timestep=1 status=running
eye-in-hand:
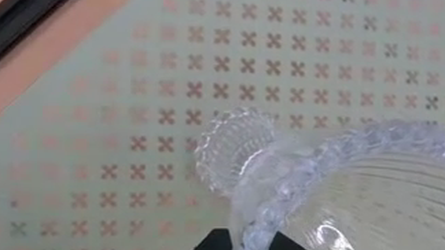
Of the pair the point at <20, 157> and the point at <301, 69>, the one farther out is the point at <301, 69>.
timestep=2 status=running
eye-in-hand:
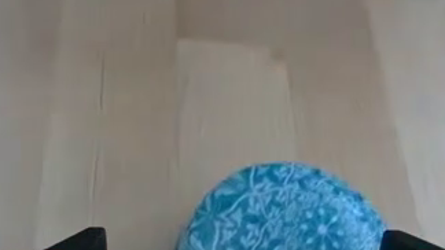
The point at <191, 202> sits 6.4 inches from the camera.
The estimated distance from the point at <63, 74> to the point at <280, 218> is 4.2 inches.
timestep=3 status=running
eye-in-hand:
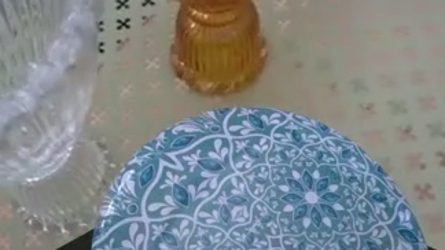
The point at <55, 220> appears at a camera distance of 6.0 inches.
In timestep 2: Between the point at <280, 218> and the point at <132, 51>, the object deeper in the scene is the point at <132, 51>.
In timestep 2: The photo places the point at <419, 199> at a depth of 7.5 inches.
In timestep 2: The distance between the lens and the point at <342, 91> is 8.3 inches.
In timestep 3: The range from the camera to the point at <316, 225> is 3.0 inches.
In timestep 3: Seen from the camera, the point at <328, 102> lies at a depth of 6.9 inches.
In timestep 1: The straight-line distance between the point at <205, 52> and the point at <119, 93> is 1.6 inches.
